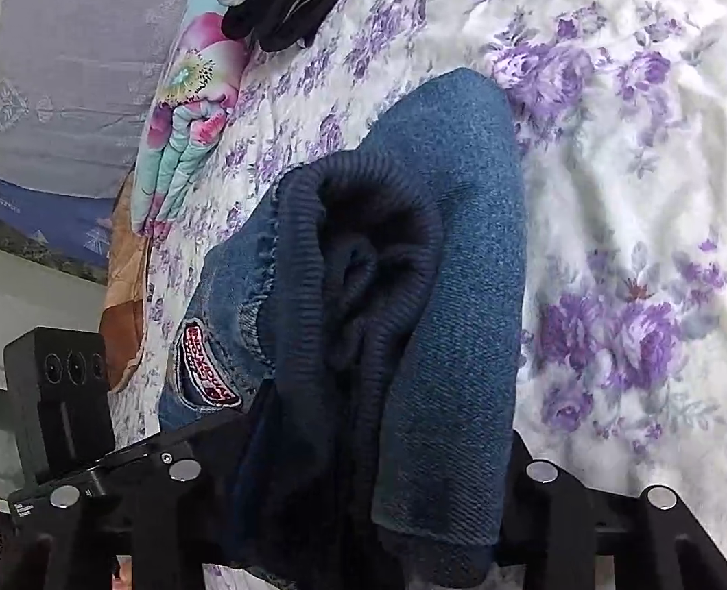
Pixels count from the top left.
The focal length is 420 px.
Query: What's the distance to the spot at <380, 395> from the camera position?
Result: 9.3 cm.
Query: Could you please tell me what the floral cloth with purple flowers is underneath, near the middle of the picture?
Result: The purple-flowered cloth is under a bundle of blue denim and dark ribbed fabric.
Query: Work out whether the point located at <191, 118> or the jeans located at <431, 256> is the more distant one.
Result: The point located at <191, 118>.
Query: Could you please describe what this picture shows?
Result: A black gripper is at a bundle of blue denim and dark ribbed fabric on a white cloth with purple flowers, with other folded fabrics nearby.
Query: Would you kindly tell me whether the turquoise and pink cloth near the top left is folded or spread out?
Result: Folded up
